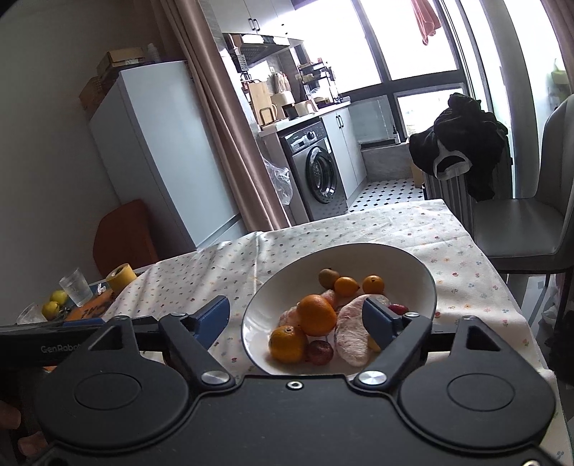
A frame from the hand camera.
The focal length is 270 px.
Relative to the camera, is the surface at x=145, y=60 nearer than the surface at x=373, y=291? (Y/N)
N.

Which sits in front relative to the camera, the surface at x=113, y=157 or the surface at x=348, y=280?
surface at x=348, y=280

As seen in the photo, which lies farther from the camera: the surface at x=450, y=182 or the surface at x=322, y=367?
surface at x=450, y=182

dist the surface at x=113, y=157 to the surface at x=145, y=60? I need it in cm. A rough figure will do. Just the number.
53

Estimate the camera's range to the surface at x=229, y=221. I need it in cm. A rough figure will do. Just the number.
129

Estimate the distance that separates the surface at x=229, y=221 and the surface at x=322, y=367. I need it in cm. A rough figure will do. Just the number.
114

